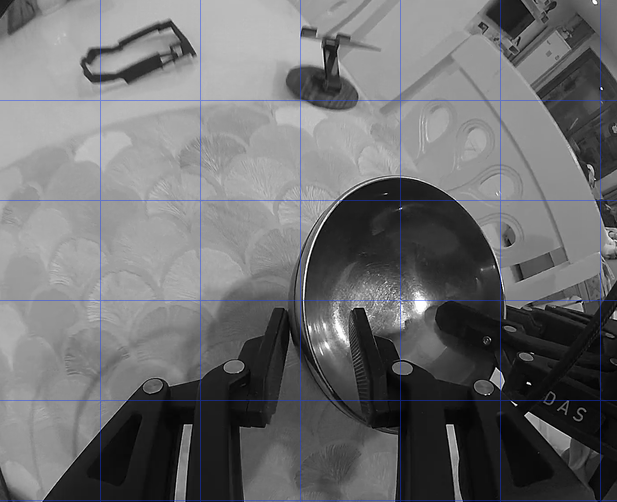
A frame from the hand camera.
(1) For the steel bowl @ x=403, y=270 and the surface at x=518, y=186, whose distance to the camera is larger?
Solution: Looks like the surface at x=518, y=186.
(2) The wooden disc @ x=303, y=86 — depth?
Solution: The camera is 275 millimeters from the wooden disc @ x=303, y=86.
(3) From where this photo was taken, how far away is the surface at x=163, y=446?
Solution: Estimated at 49 millimeters.
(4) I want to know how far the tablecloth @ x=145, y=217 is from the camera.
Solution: I'd estimate 175 millimeters.
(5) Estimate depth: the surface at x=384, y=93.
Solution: That's 361 millimeters.
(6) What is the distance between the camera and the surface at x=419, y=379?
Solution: About 69 millimeters.
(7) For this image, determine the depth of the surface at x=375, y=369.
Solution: Maybe 78 millimeters.
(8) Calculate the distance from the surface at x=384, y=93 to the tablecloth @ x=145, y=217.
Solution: It comes to 375 millimeters.
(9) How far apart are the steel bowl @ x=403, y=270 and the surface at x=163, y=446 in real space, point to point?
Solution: Straight line: 149 millimeters.
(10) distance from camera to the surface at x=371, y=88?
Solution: Looks like 377 millimeters.
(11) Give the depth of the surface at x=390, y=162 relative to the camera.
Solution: It's about 267 millimeters away.
